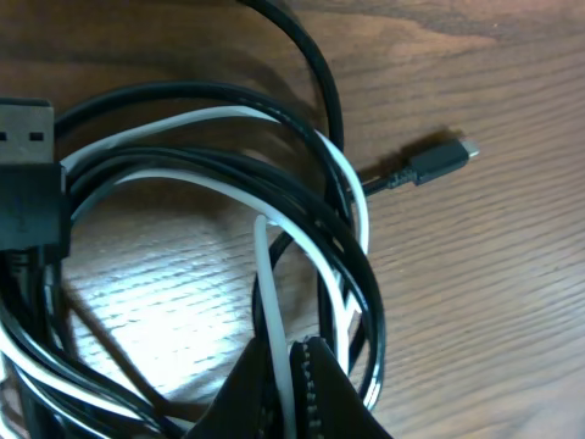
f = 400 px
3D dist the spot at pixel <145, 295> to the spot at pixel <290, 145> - 0.067m
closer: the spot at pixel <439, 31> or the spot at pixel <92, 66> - the spot at pixel <92, 66>
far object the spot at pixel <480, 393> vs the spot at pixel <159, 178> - the spot at pixel <480, 393>
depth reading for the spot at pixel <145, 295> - 0.125m
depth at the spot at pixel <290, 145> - 0.129m
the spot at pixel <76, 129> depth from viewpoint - 0.108m
